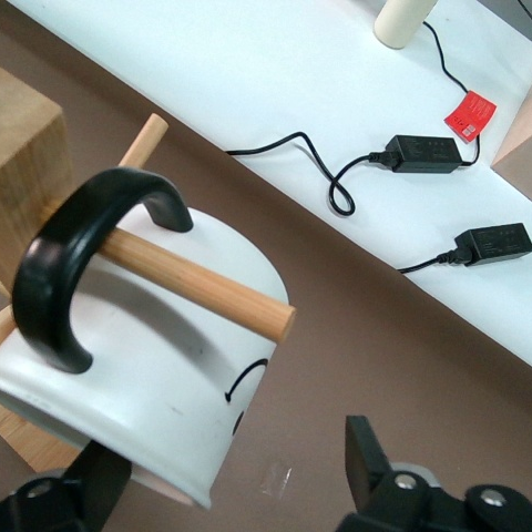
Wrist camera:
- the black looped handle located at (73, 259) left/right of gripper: left
